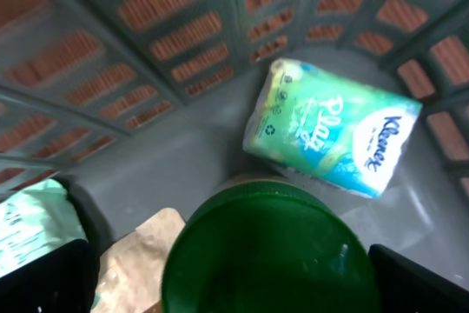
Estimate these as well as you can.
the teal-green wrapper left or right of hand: Right.
